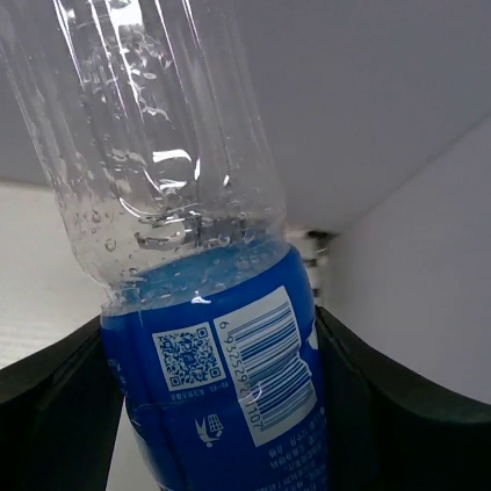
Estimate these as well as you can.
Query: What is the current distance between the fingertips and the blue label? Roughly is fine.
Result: about 2 inches
